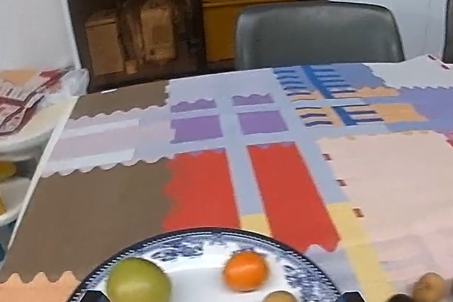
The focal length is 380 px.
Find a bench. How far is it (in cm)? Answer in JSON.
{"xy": [401, 174], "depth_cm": 40.0}
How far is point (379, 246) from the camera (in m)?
0.32
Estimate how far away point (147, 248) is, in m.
0.32
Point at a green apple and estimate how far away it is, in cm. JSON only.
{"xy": [140, 291], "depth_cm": 25.4}
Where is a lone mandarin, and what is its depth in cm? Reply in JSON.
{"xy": [246, 272], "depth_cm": 28.2}
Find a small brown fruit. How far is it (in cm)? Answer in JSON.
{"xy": [429, 289], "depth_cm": 25.6}
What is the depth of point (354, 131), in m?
0.48
